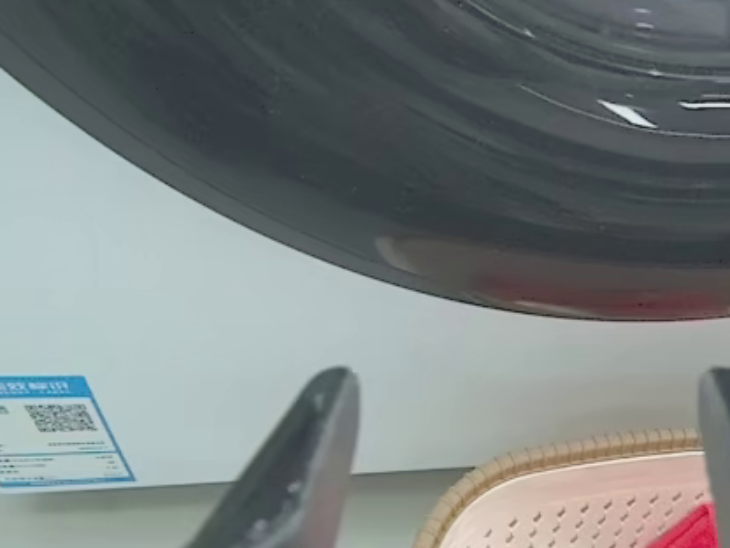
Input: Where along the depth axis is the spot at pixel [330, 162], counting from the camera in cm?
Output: 30.2cm
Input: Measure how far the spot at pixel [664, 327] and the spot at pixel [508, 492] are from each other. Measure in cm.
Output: 11.1cm
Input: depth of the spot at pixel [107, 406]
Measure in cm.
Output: 45.6cm
